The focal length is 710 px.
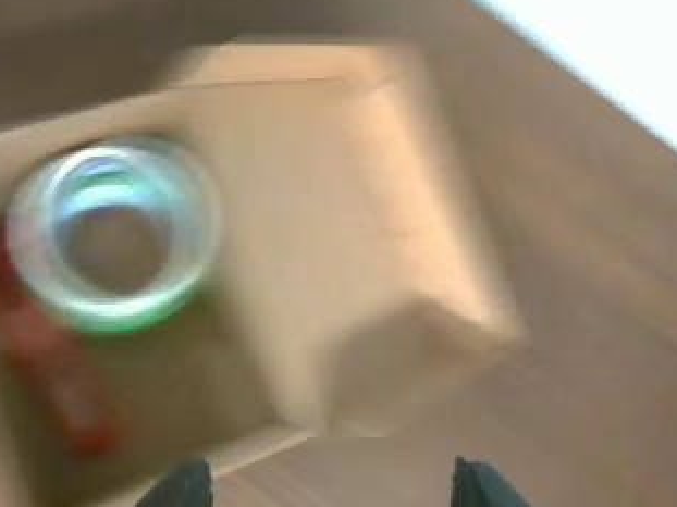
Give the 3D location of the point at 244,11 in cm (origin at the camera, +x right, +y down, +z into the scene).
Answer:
(-6.6, -17.0, 49.1)

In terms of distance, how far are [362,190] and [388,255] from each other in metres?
0.045

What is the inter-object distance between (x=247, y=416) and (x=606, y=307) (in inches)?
10.88

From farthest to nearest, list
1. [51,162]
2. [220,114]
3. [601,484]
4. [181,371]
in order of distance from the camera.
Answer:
1. [601,484]
2. [181,371]
3. [220,114]
4. [51,162]

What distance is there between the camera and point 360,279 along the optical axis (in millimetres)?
447

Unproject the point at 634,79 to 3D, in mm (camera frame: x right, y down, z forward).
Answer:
(235, -138, 556)

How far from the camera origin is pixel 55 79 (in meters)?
0.447

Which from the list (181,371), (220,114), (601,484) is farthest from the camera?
(601,484)

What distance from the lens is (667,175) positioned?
56.4 centimetres

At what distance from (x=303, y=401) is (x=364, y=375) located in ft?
0.144

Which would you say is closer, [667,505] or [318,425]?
[318,425]

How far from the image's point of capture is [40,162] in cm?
36.0

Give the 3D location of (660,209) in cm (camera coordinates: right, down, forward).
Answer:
(25.4, -3.4, 55.7)

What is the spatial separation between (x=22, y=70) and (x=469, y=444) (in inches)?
14.93

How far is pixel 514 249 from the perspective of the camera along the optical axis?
0.514 metres

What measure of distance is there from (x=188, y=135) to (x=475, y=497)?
345 mm

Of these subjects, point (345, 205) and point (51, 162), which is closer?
point (51, 162)

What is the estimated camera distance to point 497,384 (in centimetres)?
49.2

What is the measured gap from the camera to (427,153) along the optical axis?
1.437 ft

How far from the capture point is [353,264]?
0.445 m

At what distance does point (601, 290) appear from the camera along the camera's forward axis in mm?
528

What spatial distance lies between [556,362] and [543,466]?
0.073 metres

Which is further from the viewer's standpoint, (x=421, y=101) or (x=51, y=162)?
(x=421, y=101)
